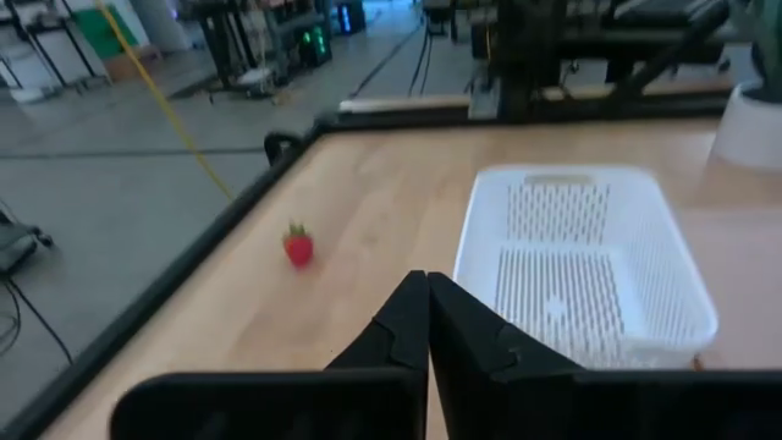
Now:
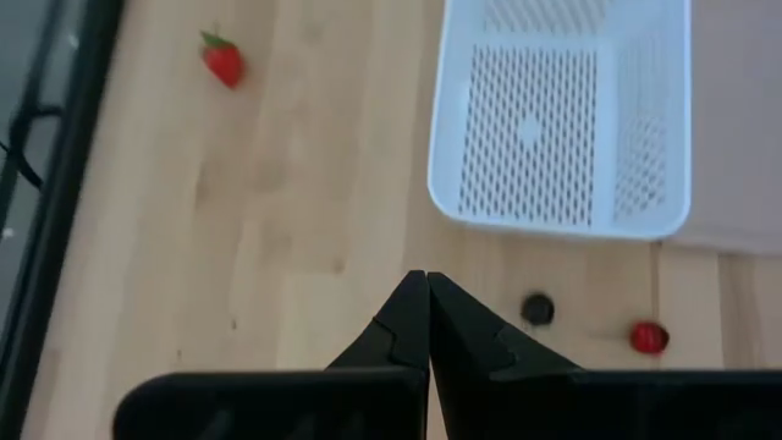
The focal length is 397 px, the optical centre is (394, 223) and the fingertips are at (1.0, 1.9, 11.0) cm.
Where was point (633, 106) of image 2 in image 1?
[652, 293]
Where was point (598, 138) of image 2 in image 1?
[624, 317]
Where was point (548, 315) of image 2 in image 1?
out of view
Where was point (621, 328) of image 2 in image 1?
out of view
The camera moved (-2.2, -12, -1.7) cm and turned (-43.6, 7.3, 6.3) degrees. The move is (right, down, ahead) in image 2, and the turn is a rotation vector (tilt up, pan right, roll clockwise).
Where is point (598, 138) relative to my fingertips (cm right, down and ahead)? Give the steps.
In image 1: (624, 317)
Lens distortion: small
With the camera's turn undone = (624, 317) rotated by (43.6, -7.3, -6.3) degrees = (578, -32)
Disparity in y = -32 - 138 = -170 px
Pixels from centre = -32 - 223 = -255 px
Depth = (focal length · move down - pixels from centre · move ahead) / disparity = (397 · (-12) - (-255) · (-1.7)) / (-170) = (-4764 - 433.5) / (-170) = -5197.5 / (-170) = 30.6 cm
Right of the camera = (x - centre x) · depth / focal length = (598 - 394) · 30.6 / 397 = 15.7 cm
Down from the camera = (y - centre y) · depth / focal length = (138 - 223) · 30.6 / 397 = -6.6 cm
Offset = (right, down, depth) - fingertips = (15.7, -6.6, 30.6) - (1.0, 1.9, 11.0) = (14.7, -8.5, 19.6) cm
Between the fingers? no
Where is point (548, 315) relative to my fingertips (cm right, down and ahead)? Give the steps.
In image 1: out of view, so can't triangulate
Depth ≈ 28.1 cm
Right of the camera = (x - centre x) · depth / focal length = (548 - 394) · 28.1 / 397 = 10.9 cm
Down from the camera = (y - centre y) · depth / focal length = (315 - 223) · 28.1 / 397 = 6.5 cm
Offset = (right, down, depth) - fingertips = (10.9, 6.5, 28.1) - (1.0, 1.9, 11.0) = (9.9, 4.6, 17.1) cm
Between the fingers? no
